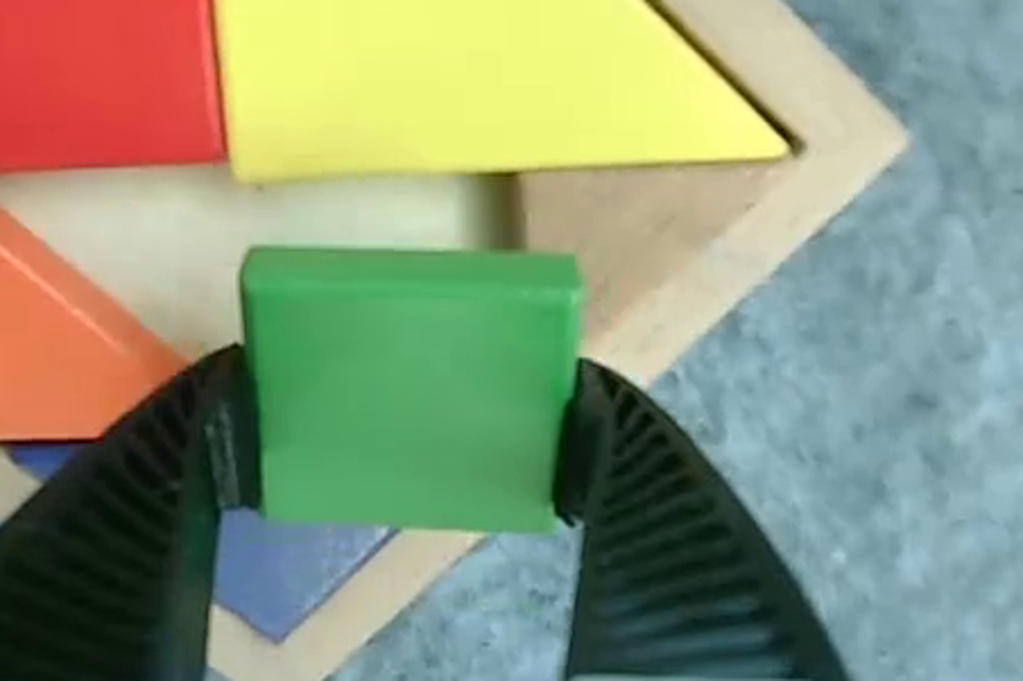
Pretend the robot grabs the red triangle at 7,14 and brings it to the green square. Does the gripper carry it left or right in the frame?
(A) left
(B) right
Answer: B
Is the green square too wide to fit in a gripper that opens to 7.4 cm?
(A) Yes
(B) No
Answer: B
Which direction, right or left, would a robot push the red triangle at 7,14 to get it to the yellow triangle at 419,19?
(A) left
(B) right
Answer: B
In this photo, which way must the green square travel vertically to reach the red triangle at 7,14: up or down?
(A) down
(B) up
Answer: B
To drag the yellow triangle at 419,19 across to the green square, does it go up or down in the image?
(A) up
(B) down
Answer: B
